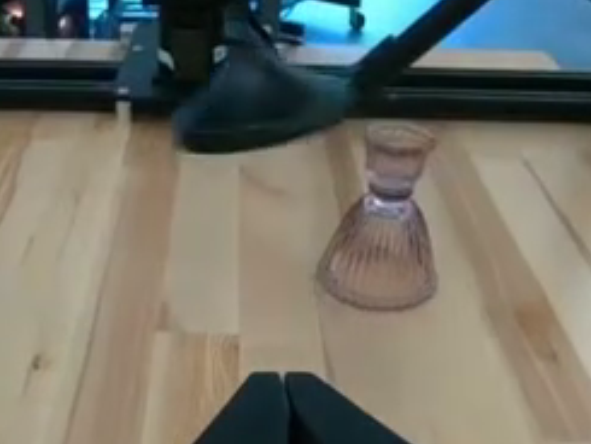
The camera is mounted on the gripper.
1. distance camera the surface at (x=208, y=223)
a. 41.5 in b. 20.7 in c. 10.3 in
b
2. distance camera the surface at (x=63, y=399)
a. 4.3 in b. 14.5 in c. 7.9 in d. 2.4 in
b
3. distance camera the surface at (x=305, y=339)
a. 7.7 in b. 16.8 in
b
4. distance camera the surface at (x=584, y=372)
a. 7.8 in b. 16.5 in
b
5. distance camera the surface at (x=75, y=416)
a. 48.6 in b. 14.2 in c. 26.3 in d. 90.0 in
b
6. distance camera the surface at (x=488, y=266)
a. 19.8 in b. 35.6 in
a
